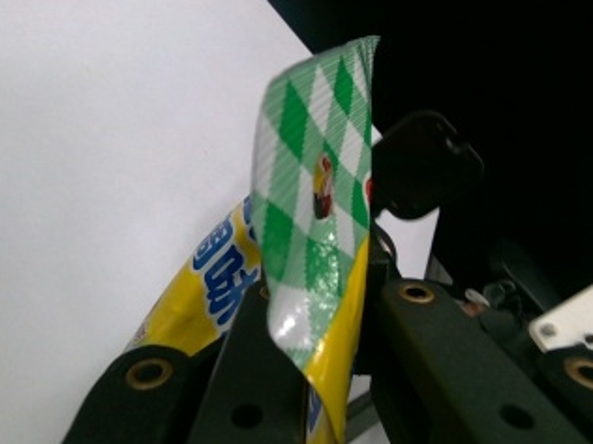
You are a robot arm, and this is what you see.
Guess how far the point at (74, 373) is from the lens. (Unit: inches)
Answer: Somewhere near 8.2in.
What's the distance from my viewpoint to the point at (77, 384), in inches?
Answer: Estimated at 8.2in.
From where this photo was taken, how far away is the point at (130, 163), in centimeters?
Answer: It's 28.6cm away.
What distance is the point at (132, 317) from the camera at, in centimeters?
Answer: Around 24.1cm.
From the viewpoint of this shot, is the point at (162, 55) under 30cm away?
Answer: no
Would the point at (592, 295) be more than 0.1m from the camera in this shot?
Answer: yes
